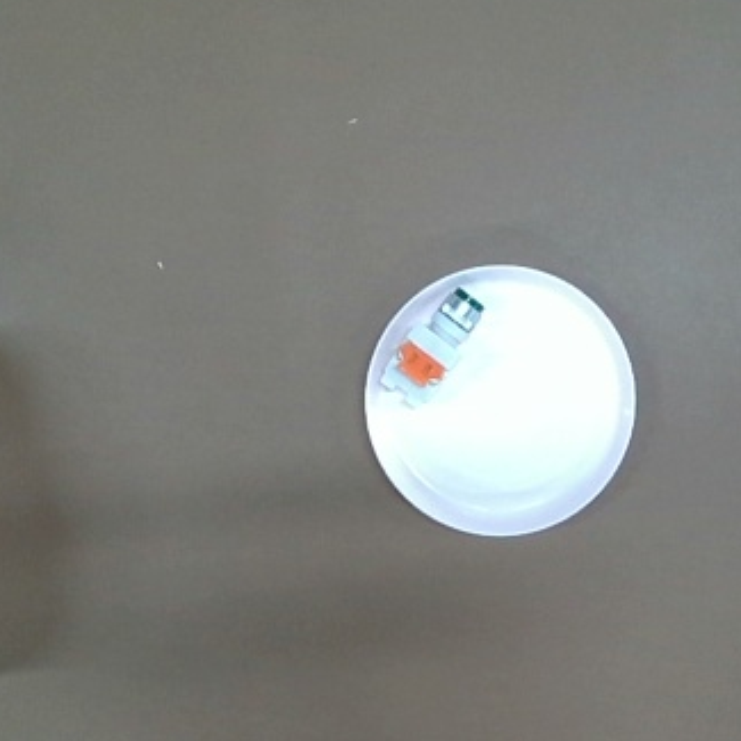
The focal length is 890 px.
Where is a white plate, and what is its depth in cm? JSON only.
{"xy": [520, 436], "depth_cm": 61.9}
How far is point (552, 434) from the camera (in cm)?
61.6
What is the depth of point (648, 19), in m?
0.581
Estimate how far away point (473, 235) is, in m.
0.605
